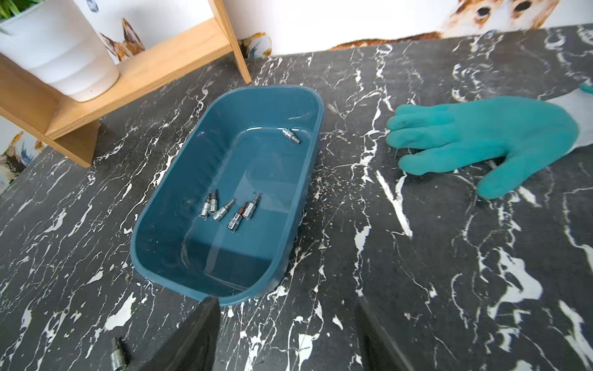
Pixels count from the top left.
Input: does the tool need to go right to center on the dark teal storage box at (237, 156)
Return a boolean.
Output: false
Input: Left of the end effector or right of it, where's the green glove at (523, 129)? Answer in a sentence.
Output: In this image, the green glove at (523, 129) sits on the gripper's right.
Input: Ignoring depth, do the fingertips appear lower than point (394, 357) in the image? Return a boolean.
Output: False.
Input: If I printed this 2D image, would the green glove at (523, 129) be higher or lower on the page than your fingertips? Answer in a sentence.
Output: The green glove at (523, 129) is higher in the 2D image.
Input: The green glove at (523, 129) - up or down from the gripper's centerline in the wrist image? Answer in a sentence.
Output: Pointing the TCP at the green glove at (523, 129) means moving it in the image up.
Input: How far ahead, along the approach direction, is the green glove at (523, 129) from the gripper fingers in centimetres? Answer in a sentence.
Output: The approach depth from the fingertips to the green glove at (523, 129) is about 15.9 centimeters.
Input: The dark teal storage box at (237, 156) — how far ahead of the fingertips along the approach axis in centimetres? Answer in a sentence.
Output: To be level with the dark teal storage box at (237, 156), the gripper must still advance 24.4 centimeters.
